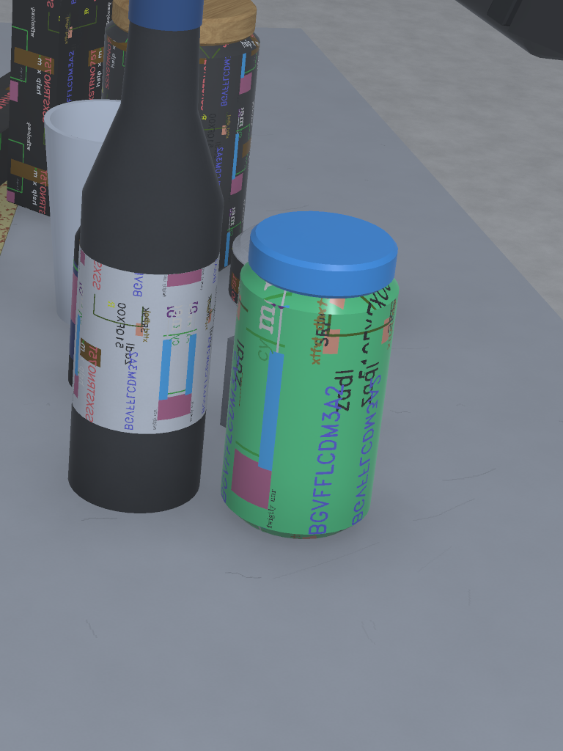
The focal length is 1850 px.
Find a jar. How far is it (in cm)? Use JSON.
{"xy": [309, 373], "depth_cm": 76.7}
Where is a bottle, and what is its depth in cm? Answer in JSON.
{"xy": [147, 278], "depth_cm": 76.6}
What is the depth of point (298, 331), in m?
0.760
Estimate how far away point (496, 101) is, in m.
3.519
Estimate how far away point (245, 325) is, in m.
0.778
